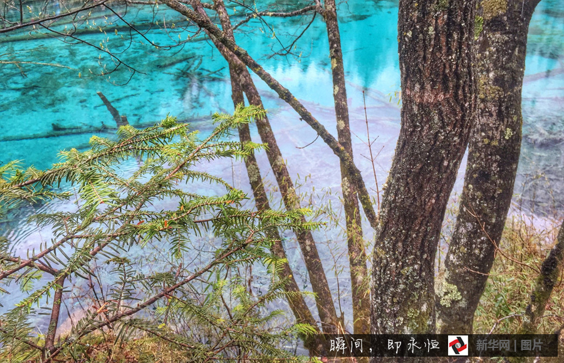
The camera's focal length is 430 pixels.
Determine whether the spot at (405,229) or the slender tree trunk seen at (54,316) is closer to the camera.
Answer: The slender tree trunk seen at (54,316).
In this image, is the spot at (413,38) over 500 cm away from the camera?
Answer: Nope.
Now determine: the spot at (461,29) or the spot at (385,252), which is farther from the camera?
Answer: The spot at (385,252).
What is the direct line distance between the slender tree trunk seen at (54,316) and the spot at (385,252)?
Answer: 178 cm.
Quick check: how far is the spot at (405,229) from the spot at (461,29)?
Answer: 113 cm.
